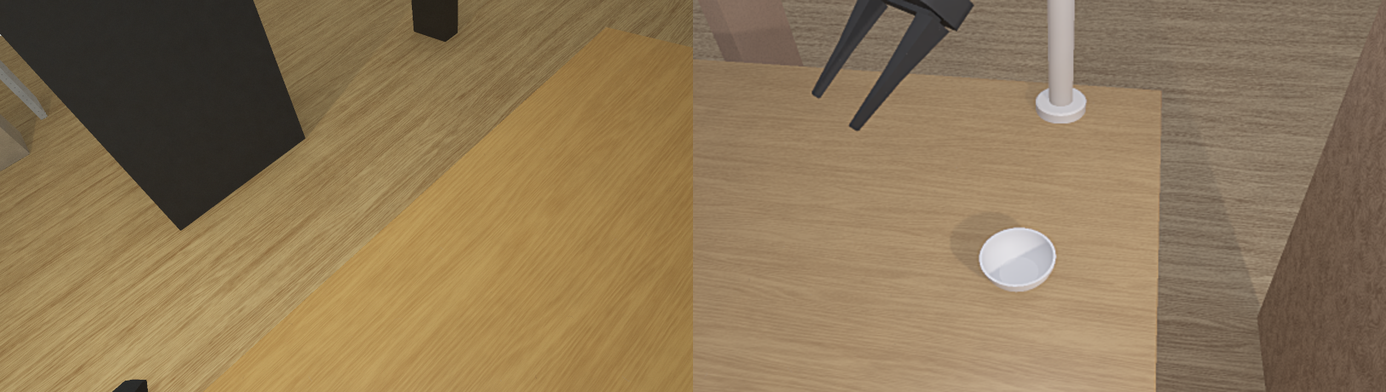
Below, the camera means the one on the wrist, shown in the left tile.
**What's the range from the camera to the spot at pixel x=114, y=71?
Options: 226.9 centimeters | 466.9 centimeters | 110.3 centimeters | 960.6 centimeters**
110.3 centimeters

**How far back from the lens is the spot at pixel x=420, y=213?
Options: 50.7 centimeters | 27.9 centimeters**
50.7 centimeters

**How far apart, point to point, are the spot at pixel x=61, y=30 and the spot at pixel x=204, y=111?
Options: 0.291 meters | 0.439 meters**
0.439 meters

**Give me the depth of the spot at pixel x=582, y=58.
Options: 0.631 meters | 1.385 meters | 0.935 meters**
0.631 meters

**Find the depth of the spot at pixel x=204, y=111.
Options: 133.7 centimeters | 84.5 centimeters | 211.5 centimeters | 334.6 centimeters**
133.7 centimeters

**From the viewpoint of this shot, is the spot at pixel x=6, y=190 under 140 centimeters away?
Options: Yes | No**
No

